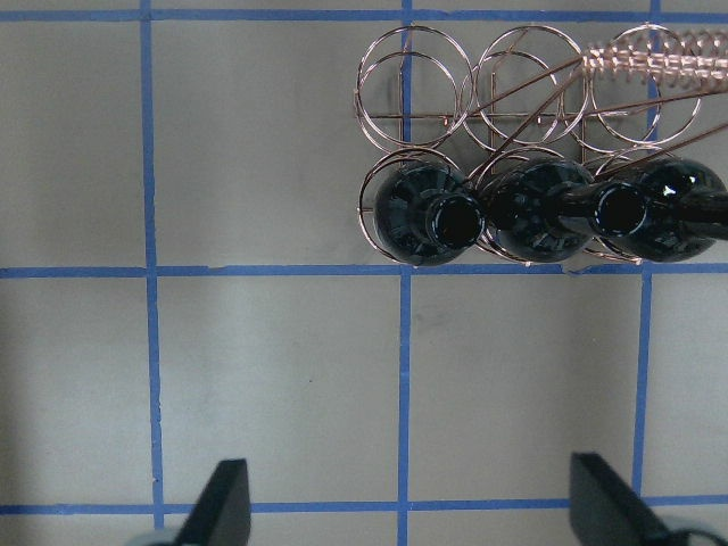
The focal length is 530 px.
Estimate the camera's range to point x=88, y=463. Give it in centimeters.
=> roughly 52.0 centimetres
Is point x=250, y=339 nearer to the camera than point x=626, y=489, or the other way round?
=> point x=626, y=489
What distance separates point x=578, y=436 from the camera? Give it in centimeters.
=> roughly 52.8 centimetres
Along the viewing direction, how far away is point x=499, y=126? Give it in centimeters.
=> roughly 50.2 centimetres
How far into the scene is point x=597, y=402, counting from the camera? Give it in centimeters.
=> roughly 52.6 centimetres
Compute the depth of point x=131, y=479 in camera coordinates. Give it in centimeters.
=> roughly 52.3 centimetres
